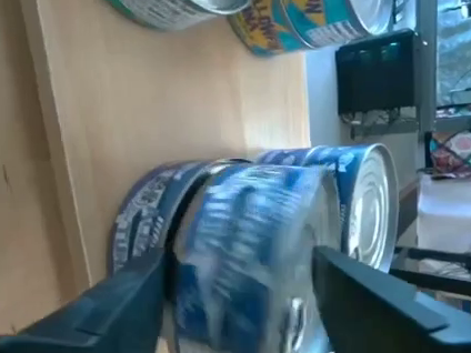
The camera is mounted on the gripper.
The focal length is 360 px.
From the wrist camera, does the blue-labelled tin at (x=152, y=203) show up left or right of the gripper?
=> Left
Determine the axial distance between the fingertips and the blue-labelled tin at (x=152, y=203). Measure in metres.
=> 0.030 metres
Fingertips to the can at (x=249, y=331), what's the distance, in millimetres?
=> 20 millimetres
